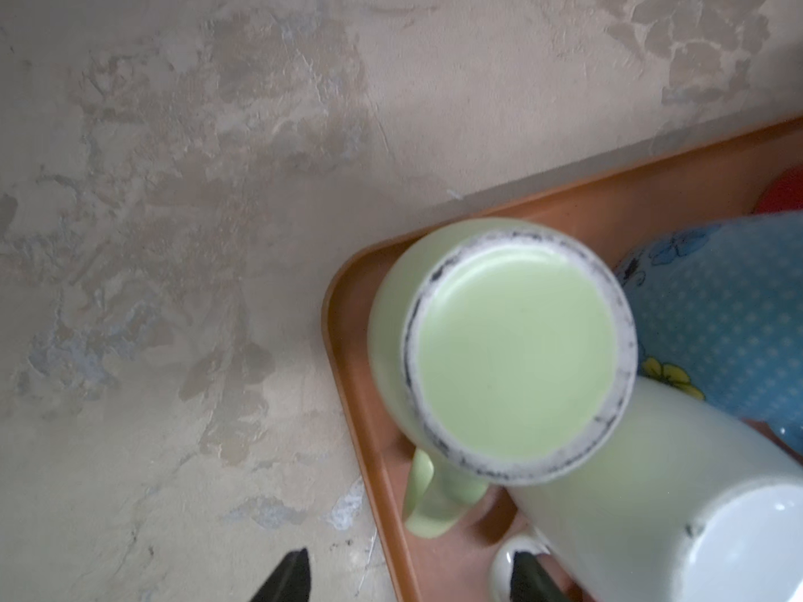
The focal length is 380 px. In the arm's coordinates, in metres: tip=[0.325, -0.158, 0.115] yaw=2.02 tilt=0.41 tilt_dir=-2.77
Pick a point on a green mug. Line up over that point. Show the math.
Green mug: pixel (502, 336)
Spot straight below the gripper: (399, 413)
Gap right in the picture: about 0.023 m
Gap up in the picture: about 0.047 m
Picture right, in the arm's axes = (cos(yaw), sin(yaw)) = (cos(2.02), sin(2.02)) = (-0.434, 0.901)
Picture up, in the arm's axes = (-sin(yaw), cos(yaw)) = (-0.901, -0.434)
Move = gap right * picture right + gap up * picture up = 0.023 * (-0.434, 0.901) + 0.047 * (-0.901, -0.434) = (-0.052, 0.000) m
Goal = tip + move = (0.325, -0.158) + (-0.052, 0.000) = (0.273, -0.158) m
Length of the move = sqrt((-0.052)^2 + 0.000^2) = 0.052 m
Already lined up (within 0.02 m)? 0.052 >= 0.02, so no
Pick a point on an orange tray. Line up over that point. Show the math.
Orange tray: pixel (703, 185)
Spot straight below the gripper: (399, 413)
Gap right in the picture: about 0.158 m
Gap up in the picture: about 0.109 m
Picture right, in the arm's axes = (cos(yaw), sin(yaw)) = (cos(2.02), sin(2.02)) = (-0.434, 0.901)
Picture up, in the arm's axes = (-sin(yaw), cos(yaw)) = (-0.901, -0.434)
Move = gap right * picture right + gap up * picture up = 0.158 * (-0.434, 0.901) + 0.109 * (-0.901, -0.434) = (-0.167, 0.095) m
Goal = tip + move = (0.325, -0.158) + (-0.167, 0.095) = (0.158, -0.063) m
Length of the move = sqrt((-0.167)^2 + 0.095^2) = 0.192 m
Already lined up (within 0.02 m)? 0.192 >= 0.02, so no
